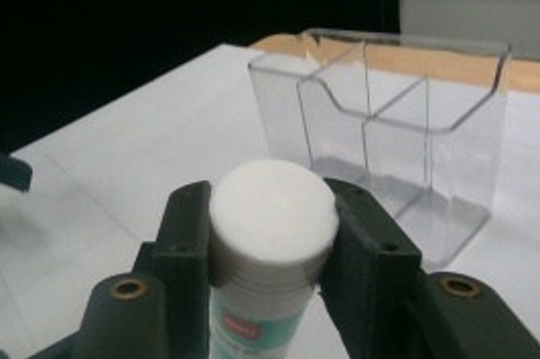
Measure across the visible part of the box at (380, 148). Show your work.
Actual span: about 12.8 cm
Endpoints: (268, 140), (497, 158)
Span in the image = sqrt((497 - 268)^2 + (158 - 140)^2) = 230 px
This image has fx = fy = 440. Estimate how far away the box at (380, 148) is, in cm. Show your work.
Distance from the camera = focal length * actual span / span in the image = 440 * 12.8 / 230 = 24.5 cm
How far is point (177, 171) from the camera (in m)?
0.392
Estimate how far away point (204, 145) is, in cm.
41.7
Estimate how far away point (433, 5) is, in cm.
168.6
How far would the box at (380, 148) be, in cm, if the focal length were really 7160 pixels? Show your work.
Distance from the camera = focal length * actual span / span in the image = 7160 * 12.8 / 230 = 398.5 cm
